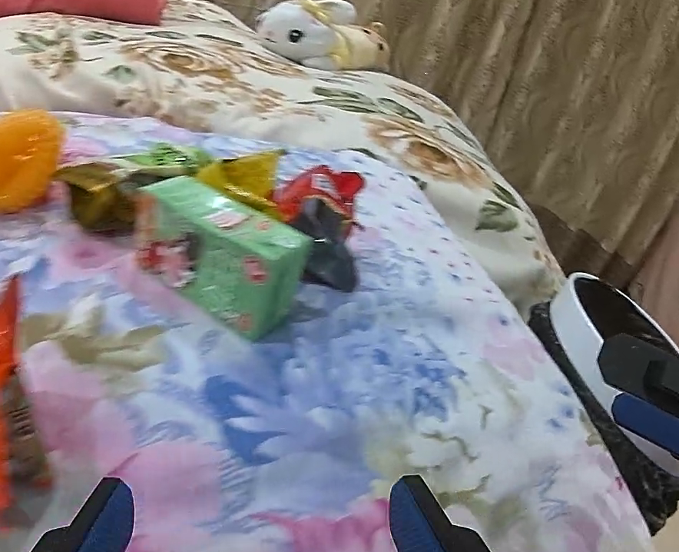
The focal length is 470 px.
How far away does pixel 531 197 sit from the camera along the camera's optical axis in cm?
176.1

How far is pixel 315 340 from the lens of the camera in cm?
23.6

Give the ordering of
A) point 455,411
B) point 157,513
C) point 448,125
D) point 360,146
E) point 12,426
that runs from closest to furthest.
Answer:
point 12,426
point 157,513
point 455,411
point 360,146
point 448,125

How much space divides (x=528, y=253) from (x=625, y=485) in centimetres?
37.3

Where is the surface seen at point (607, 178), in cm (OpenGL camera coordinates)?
(108.3, 42.9, -166.8)

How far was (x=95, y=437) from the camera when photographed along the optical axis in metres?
0.148

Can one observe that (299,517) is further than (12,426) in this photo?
Yes

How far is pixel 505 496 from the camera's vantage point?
0.647 ft

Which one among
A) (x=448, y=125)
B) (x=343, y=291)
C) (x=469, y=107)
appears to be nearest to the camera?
(x=343, y=291)

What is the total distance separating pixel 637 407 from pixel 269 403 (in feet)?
0.624

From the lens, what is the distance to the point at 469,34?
1468 mm

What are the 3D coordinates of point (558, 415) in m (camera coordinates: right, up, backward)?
(0.140, -0.079, -0.266)

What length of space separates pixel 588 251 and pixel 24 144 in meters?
2.019

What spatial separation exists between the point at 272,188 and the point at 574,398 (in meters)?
0.236

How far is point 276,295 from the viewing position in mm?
217

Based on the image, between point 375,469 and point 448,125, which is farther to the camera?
point 448,125

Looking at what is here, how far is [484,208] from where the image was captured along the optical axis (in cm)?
56.6

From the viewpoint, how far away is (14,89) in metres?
0.472

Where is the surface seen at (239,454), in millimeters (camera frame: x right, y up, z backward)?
(-37, -67, -166)

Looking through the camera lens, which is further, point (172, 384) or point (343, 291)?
point (343, 291)

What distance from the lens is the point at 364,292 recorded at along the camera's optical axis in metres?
0.276

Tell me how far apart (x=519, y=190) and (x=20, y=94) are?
5.543 ft

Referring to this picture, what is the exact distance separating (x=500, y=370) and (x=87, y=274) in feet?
0.810
